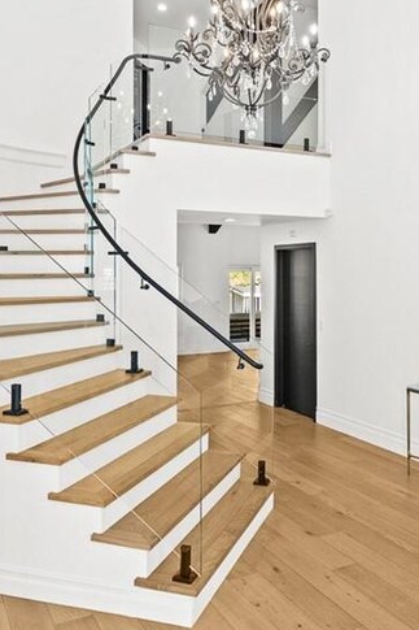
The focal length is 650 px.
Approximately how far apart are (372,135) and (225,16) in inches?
93.1

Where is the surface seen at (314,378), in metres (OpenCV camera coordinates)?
(1.21, 0.71, 7.40)

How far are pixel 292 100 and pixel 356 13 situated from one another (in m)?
1.18

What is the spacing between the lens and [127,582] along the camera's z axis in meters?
3.47

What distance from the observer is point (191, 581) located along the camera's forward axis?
3.42 m

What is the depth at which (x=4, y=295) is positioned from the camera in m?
4.36

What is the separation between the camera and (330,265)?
6.96 meters

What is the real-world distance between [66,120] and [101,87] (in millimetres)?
597

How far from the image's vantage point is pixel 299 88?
7.33 metres

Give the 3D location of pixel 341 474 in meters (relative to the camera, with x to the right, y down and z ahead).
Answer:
(1.14, 1.34, 5.56)

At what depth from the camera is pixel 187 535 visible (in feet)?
12.1

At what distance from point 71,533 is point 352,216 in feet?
14.1

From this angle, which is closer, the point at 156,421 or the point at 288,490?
the point at 156,421

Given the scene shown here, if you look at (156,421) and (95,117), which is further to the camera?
(95,117)

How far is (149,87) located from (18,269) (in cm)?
312

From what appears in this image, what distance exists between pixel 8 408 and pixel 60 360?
0.67 m

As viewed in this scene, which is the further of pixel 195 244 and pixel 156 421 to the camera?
pixel 195 244

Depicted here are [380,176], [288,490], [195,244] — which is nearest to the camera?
[288,490]

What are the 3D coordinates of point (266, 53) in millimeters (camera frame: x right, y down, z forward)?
(402, -1836, 4392)

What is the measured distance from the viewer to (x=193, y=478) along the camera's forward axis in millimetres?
3937

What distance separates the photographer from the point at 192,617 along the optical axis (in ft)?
11.0

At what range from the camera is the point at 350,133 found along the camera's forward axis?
652cm

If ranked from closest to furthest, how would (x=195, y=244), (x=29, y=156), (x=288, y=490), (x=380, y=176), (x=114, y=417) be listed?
1. (x=114, y=417)
2. (x=288, y=490)
3. (x=380, y=176)
4. (x=29, y=156)
5. (x=195, y=244)
